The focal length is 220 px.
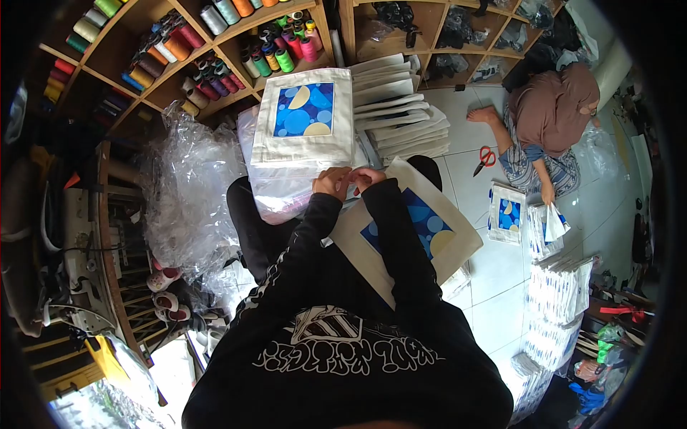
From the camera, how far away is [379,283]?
0.43 m

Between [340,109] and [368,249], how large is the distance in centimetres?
34.9

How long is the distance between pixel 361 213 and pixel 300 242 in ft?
0.53

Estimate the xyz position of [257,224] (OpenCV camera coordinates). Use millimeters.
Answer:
(-175, 19, 508)

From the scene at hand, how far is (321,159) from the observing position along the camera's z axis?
50.6cm

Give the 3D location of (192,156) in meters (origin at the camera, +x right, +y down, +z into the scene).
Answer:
(-0.514, -0.223, 0.678)

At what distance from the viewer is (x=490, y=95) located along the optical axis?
93.2 centimetres

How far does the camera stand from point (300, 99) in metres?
0.52

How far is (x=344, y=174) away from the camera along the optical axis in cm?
49.5

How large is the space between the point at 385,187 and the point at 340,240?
0.16 metres

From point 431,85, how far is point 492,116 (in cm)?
39.3

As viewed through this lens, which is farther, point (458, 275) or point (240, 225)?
point (458, 275)

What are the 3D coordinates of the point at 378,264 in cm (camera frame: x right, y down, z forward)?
(9.9, 9.9, 44.3)

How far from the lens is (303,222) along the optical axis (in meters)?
0.43

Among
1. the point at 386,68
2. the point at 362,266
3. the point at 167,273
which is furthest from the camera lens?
the point at 167,273

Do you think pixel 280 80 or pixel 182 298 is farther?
pixel 182 298

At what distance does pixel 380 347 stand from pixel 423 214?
1.018 feet

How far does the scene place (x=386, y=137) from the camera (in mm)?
696

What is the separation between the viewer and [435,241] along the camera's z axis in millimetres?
428

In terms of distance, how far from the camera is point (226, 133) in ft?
2.33

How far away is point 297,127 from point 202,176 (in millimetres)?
450

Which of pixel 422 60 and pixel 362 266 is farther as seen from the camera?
pixel 422 60

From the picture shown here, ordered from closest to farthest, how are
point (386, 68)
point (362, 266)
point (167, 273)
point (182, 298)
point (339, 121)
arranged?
point (362, 266), point (339, 121), point (386, 68), point (167, 273), point (182, 298)
